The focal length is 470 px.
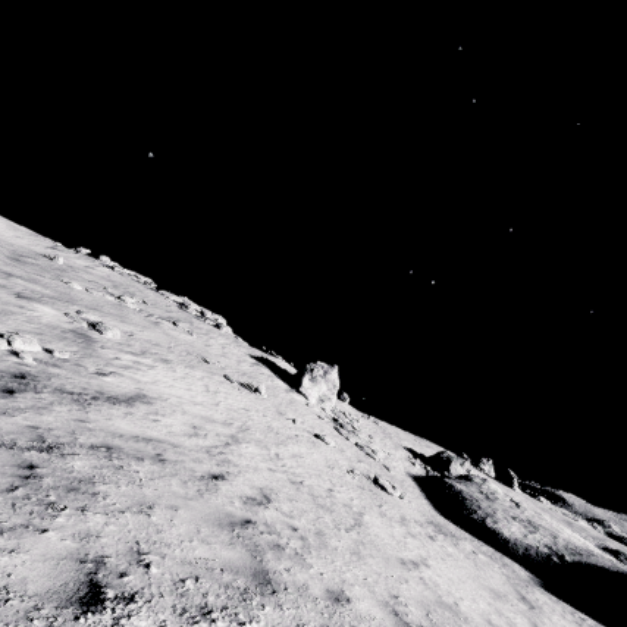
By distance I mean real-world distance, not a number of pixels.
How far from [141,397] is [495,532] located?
18.3m

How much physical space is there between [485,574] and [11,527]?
13.3 m

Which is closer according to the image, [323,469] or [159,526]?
[159,526]

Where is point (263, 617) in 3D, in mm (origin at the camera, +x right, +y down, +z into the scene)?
(-482, 3000, 4330)

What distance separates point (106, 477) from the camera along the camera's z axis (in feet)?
21.2

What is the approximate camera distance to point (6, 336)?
41.6 feet

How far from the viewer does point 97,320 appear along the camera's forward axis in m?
21.5

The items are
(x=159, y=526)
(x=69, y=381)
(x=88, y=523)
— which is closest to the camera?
(x=88, y=523)

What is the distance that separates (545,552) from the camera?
2098 cm

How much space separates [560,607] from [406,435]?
39.9m

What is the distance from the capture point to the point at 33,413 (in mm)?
8392

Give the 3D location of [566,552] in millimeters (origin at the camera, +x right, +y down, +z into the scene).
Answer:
(12842, 12210, 21289)

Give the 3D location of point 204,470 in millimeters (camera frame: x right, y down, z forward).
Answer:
(-2110, 3182, 9244)

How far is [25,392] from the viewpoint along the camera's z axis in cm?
961

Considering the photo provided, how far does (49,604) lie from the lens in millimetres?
3292

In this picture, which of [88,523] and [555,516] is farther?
[555,516]

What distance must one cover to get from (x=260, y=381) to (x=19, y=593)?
83.3 feet

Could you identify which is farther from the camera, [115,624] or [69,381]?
[69,381]

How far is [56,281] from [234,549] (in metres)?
25.1

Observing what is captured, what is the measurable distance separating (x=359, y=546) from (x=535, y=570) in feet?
56.7

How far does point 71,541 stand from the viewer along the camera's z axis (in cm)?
428

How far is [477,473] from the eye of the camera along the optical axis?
57.4 metres

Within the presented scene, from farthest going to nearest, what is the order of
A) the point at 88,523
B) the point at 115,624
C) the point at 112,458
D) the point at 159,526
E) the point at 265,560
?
the point at 112,458 → the point at 265,560 → the point at 159,526 → the point at 88,523 → the point at 115,624
